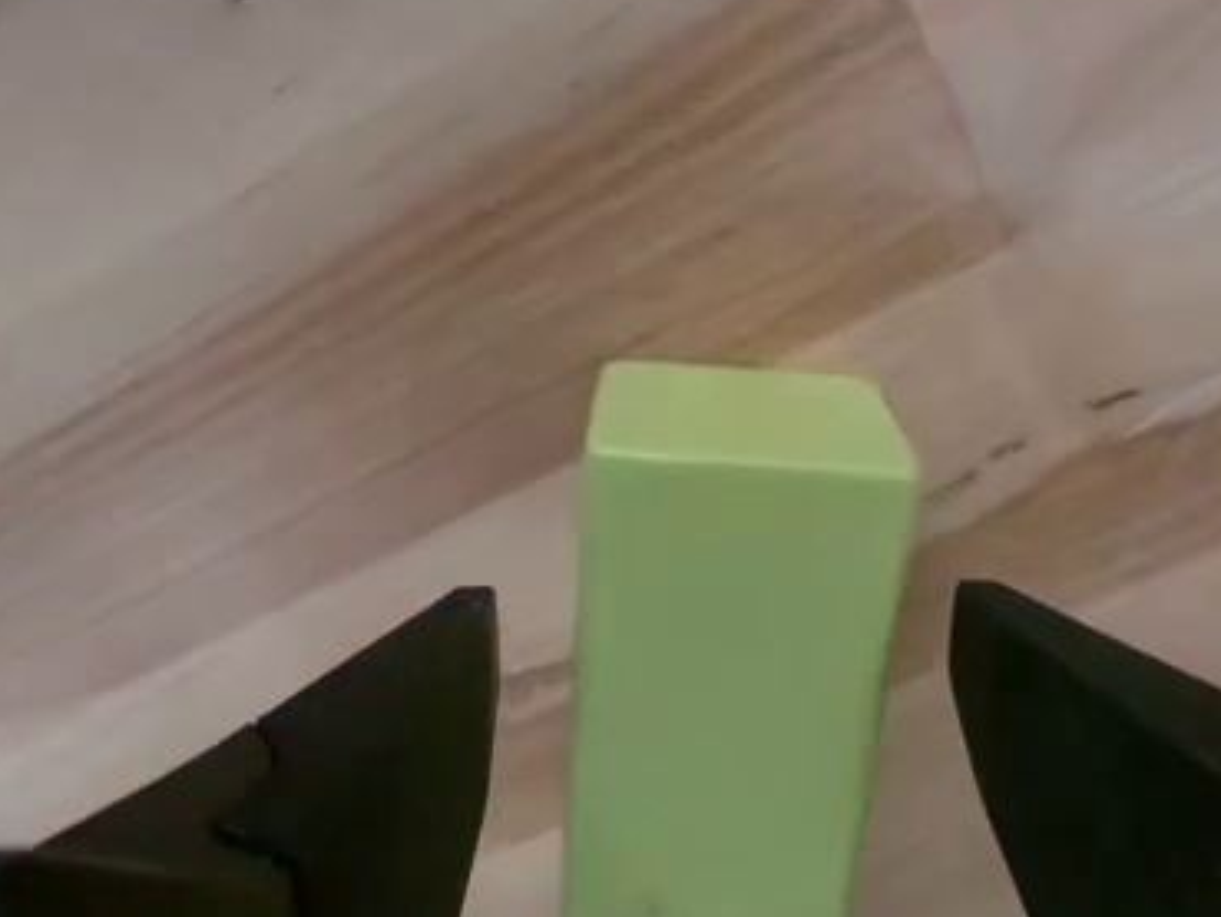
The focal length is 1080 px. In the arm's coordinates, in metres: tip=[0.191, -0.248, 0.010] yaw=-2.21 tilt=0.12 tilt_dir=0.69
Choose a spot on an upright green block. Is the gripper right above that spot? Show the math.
Upright green block: at (739, 676)
Where the gripper would land: (740, 626)
Error right in the picture ~ 0.000 m
Error up in the picture ~ 0.000 m
Picture right, in the arm's axes = (cos(yaw), sin(yaw)) = (cos(-2.21), sin(-2.21)) = (-0.597, -0.803)
Picture up, in the arm's axes = (-sin(yaw), cos(yaw)) = (0.803, -0.597)
Move = error right * picture right + error up * picture up = 0.000 * (-0.597, -0.803) + 0.000 * (0.803, -0.597) = (0.000, 0.000) m
New position = tip + move = (0.191, -0.248) + (0.000, 0.000) = (0.191, -0.248) m
Distance to move = sqrt(0.000**2 + 0.000**2) = 0.000 m
Lined up (within 0.02 m)? 0.000 < 0.02, so yes
